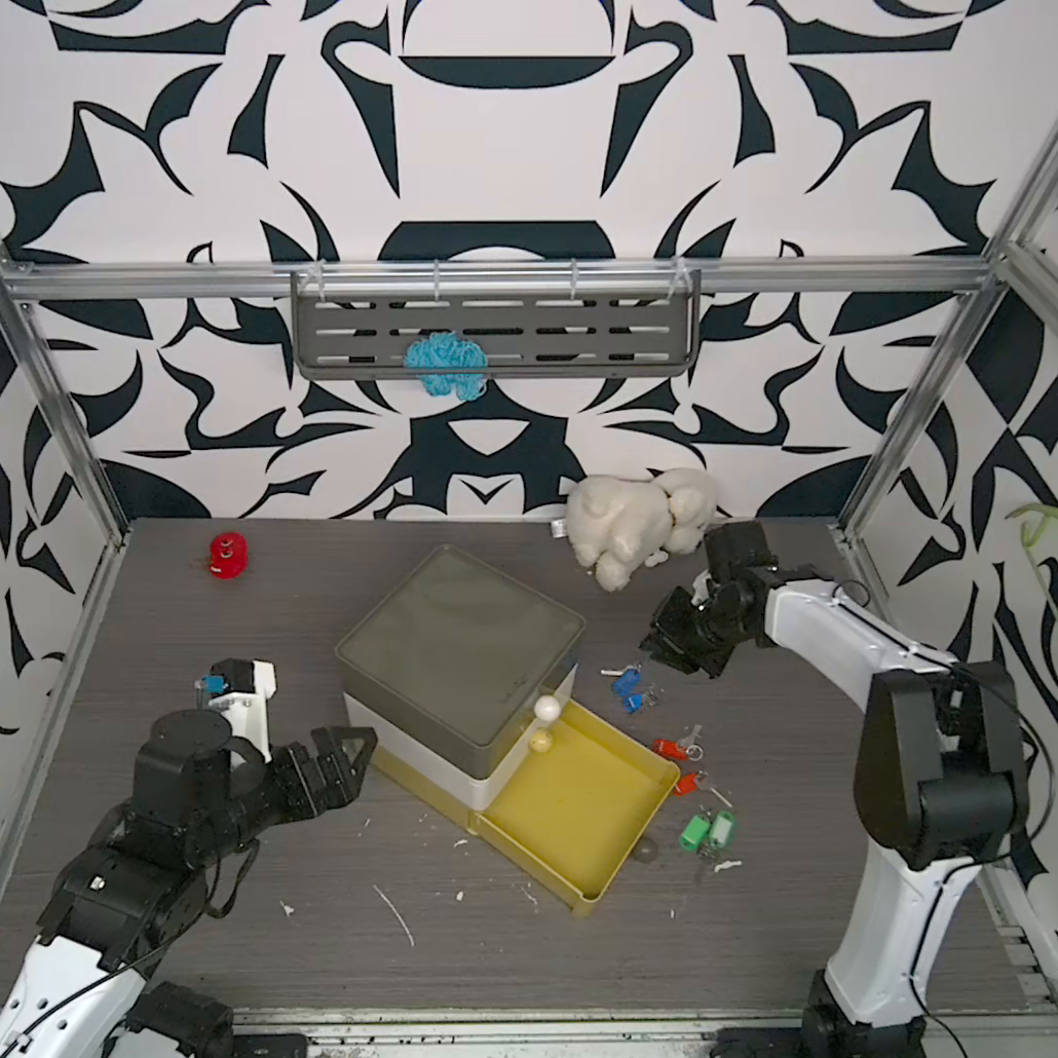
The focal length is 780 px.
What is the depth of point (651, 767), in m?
0.928
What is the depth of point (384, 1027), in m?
0.776
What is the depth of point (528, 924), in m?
0.849
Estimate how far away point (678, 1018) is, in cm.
79.9
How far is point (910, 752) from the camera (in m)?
0.531
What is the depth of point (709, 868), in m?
0.889
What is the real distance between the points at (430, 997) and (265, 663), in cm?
39.4
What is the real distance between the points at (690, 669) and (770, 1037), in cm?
38.1
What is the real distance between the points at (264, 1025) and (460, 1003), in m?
0.200
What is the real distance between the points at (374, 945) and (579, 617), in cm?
41.7
